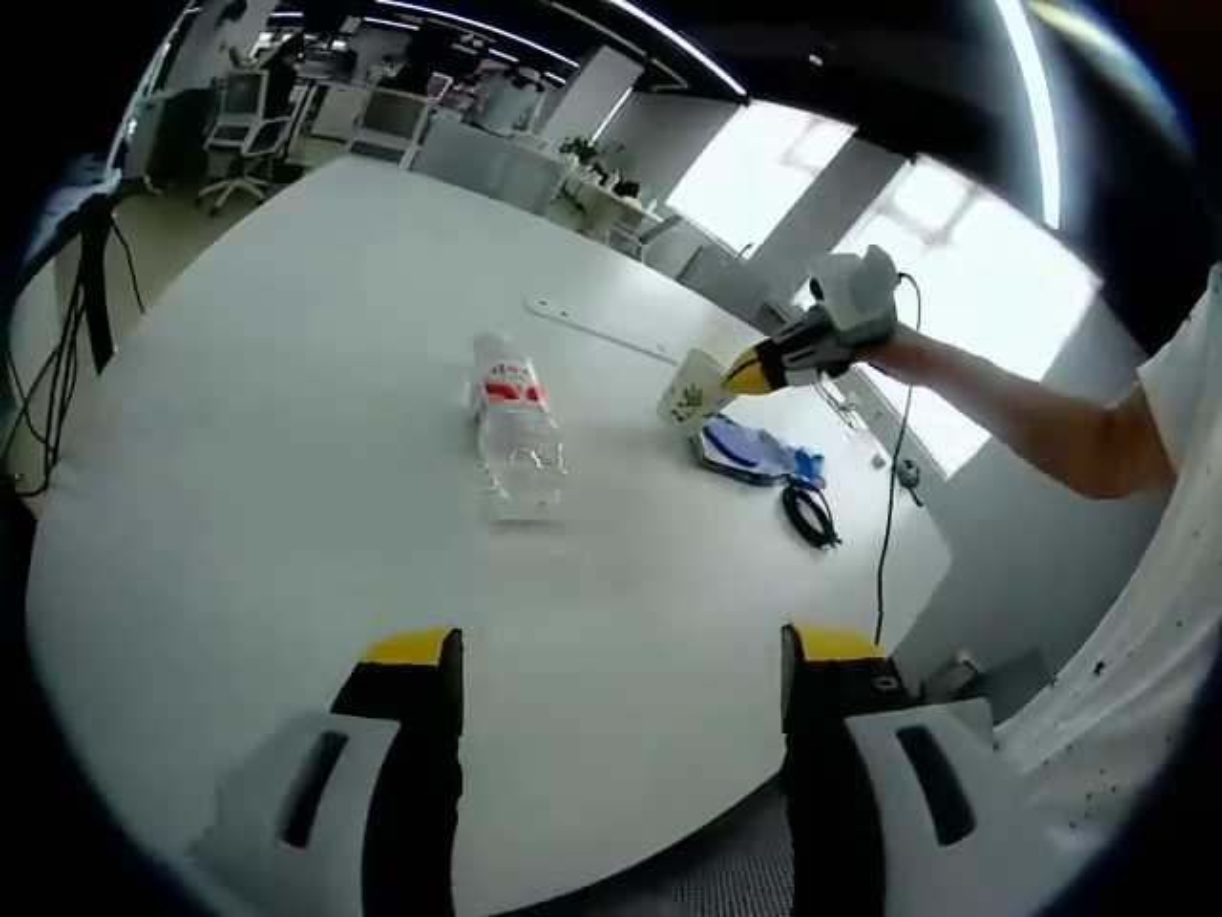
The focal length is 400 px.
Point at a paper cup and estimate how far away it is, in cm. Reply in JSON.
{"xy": [694, 396], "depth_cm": 41.3}
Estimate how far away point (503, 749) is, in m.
0.161
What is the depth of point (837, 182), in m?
2.395
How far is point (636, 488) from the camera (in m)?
0.375
